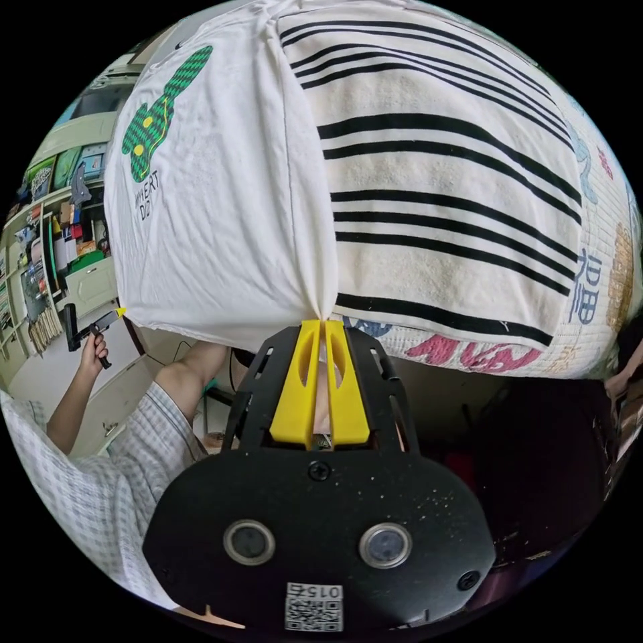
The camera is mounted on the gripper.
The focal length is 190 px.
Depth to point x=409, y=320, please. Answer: 18.5 cm.
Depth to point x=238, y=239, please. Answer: 20.4 cm.
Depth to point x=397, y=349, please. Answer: 23.6 cm.
